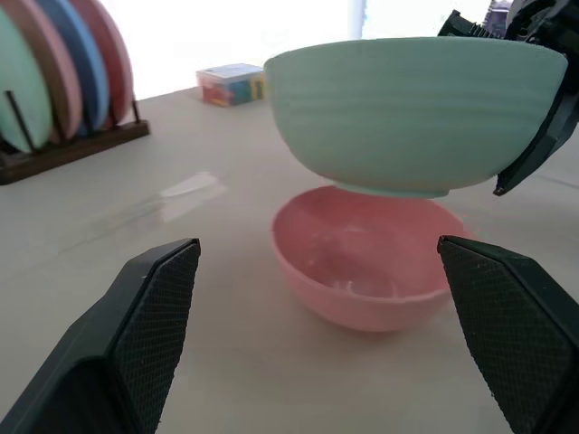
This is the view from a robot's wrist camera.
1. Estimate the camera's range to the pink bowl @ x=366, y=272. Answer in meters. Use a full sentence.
The z-distance from the camera to the pink bowl @ x=366, y=272 is 0.275m.
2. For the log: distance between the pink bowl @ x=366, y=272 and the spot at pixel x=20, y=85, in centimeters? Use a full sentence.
The Euclidean distance from the pink bowl @ x=366, y=272 to the spot at pixel x=20, y=85 measures 42.8cm.
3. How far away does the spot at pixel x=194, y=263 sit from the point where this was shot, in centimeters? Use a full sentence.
From where the picture was taken, the spot at pixel x=194, y=263 is about 9.8cm away.
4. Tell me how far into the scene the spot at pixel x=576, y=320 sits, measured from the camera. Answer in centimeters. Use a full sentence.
The estimated depth of the spot at pixel x=576, y=320 from the camera is 6.0cm.
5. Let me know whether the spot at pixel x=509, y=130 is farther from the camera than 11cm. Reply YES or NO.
YES
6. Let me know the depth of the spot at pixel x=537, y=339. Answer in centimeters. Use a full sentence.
The spot at pixel x=537, y=339 appears at a camera distance of 6.3cm.
